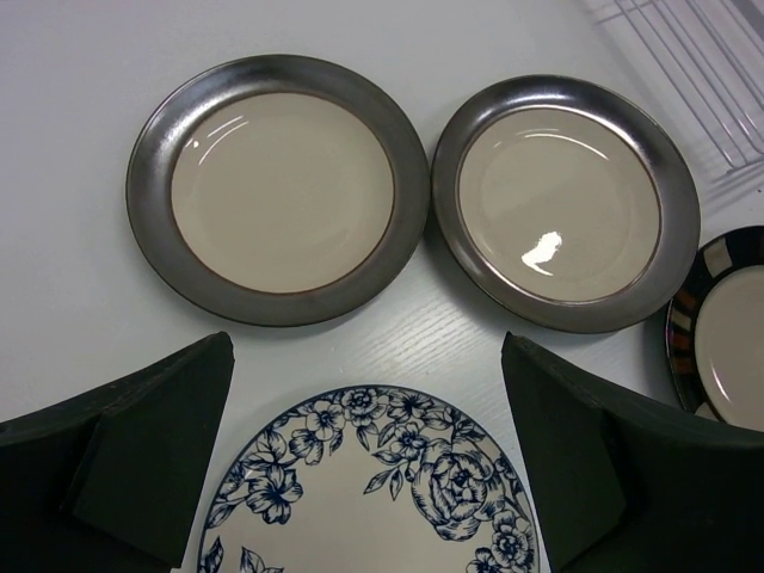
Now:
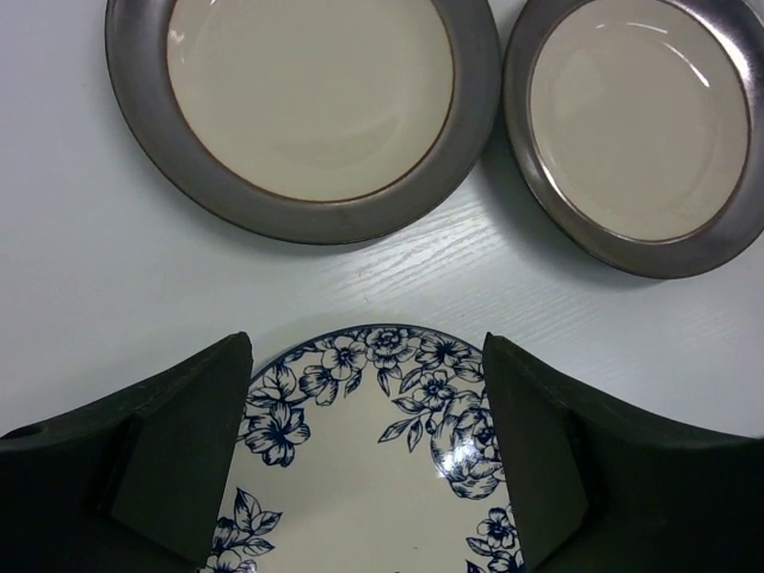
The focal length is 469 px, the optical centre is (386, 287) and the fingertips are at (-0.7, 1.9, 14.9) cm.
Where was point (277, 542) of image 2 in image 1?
out of view
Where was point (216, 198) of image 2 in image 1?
[209, 299]
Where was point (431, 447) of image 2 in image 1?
[412, 494]
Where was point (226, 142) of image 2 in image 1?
[217, 255]
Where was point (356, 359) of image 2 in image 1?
[336, 420]
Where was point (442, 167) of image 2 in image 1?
[390, 255]
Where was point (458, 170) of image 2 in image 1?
[404, 255]
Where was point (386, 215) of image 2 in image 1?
[347, 297]
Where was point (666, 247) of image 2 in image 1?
[599, 306]
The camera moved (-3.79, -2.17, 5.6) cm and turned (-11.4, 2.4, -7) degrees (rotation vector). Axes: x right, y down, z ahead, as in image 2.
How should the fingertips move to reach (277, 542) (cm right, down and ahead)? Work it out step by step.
Match in image 1: out of view, so can't triangulate
Depth ≈ 26.7 cm
Right of the camera ≈ -6.3 cm
Down from the camera ≈ 14.7 cm
Offset = (right, down, depth) - fingertips = (-6.3, 14.7, 26.7) - (-0.7, 1.9, 14.9) = (-5.6, 12.8, 11.8) cm
Between the fingers? no
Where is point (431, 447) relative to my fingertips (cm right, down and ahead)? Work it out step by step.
Match in image 1: (412, 494)
Lens distortion: small
With the camera's turn undone = (412, 494) rotated by (11.4, -2.4, 7) degrees = (373, 391)
Disparity in x = 373 - 431 = -58 px
Pixels from centre = 373 - 386 = -13 px
Depth = (focal length · move right - pixels from centre · move ahead) / disparity = (469 · (-3.79) - (-13) · 5.6) / (-58) = (-1777.51 - (-72.8)) / (-58) = -1704.71 / (-58) = 29.4 cm
Right of the camera = (x - centre x) · depth / focal length = (431 - 386) · 29.4 / 469 = 2.8 cm
Down from the camera = (y - centre y) · depth / focal length = (447 - 287) · 29.4 / 469 = 10.0 cm
Offset = (right, down, depth) - fingertips = (2.8, 10.0, 29.4) - (-0.7, 1.9, 14.9) = (3.5, 8.1, 14.5) cm
Between the fingers? no
